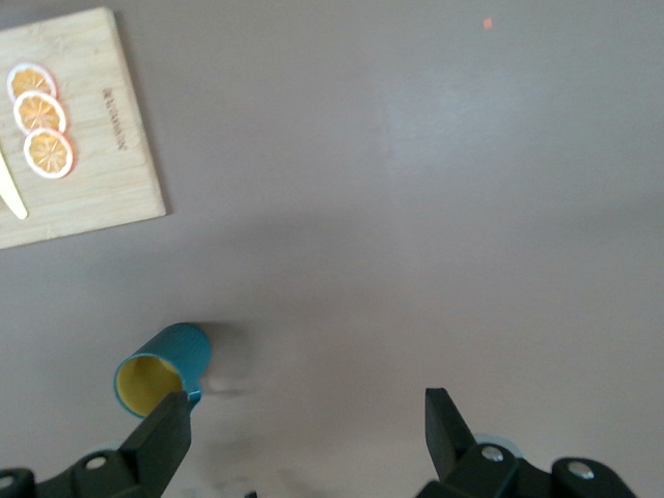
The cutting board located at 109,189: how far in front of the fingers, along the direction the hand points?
About 33.7 centimeters
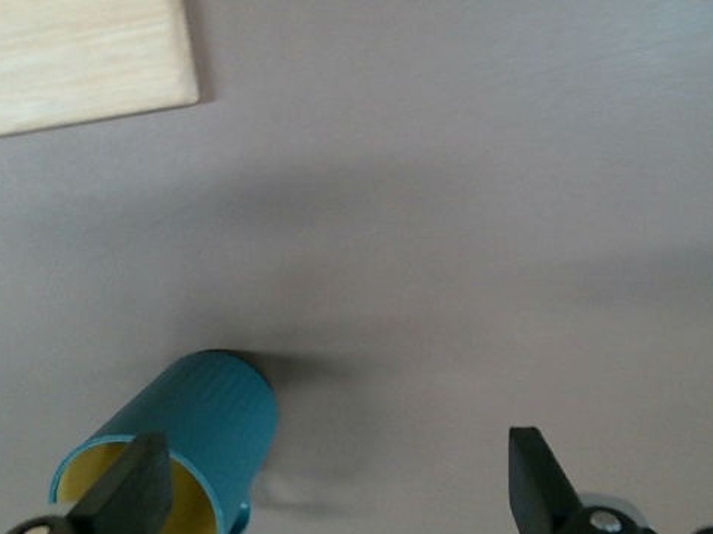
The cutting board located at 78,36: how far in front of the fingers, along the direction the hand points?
About 15.4 centimeters
